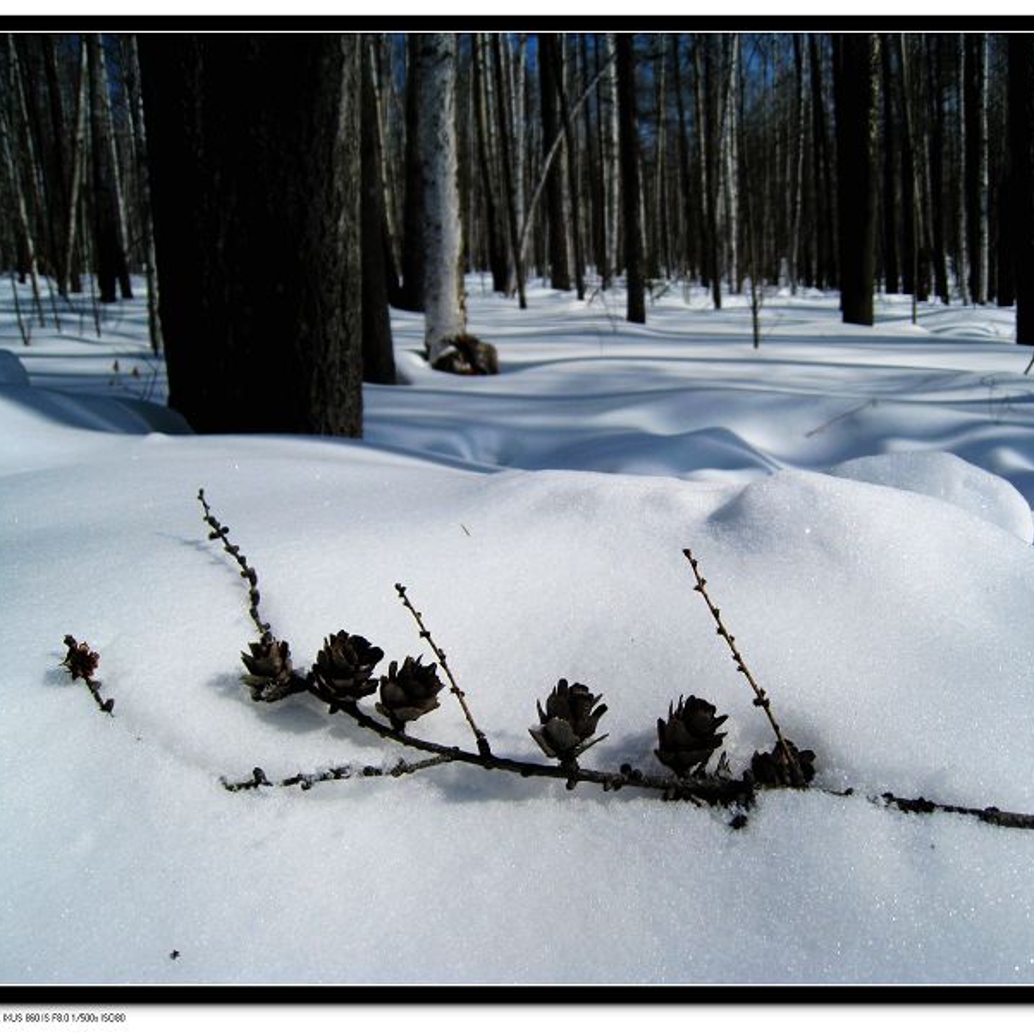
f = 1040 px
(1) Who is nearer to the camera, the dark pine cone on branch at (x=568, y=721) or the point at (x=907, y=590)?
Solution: The dark pine cone on branch at (x=568, y=721).
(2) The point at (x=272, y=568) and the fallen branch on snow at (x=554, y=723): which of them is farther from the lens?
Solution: The point at (x=272, y=568).
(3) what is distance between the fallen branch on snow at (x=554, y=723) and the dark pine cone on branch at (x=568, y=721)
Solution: 0.4 centimeters.
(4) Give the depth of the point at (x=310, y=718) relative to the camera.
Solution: 35.4 centimeters.
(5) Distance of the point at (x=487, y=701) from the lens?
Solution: 36.1 centimeters.
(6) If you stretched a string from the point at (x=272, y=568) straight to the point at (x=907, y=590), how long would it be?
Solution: 25.1 centimeters.
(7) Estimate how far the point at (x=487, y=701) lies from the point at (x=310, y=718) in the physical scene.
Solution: 6.0 centimeters.
